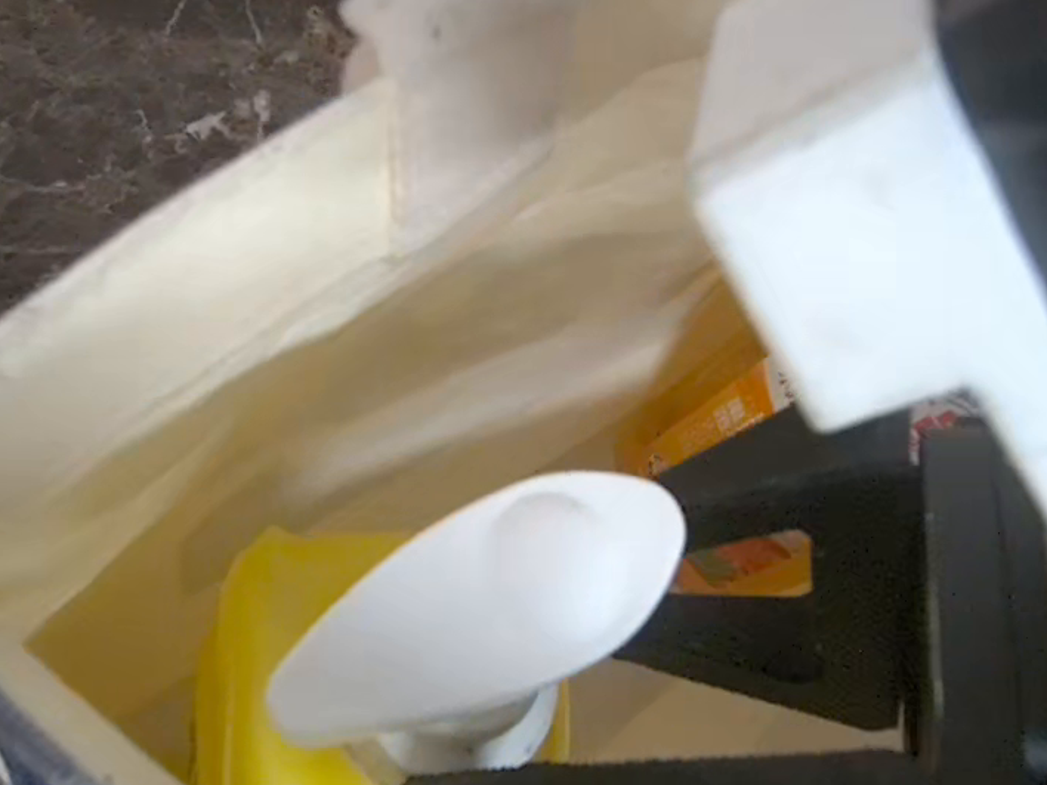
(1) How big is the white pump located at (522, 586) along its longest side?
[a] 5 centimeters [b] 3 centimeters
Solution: a
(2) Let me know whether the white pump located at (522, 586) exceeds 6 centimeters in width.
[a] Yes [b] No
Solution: b
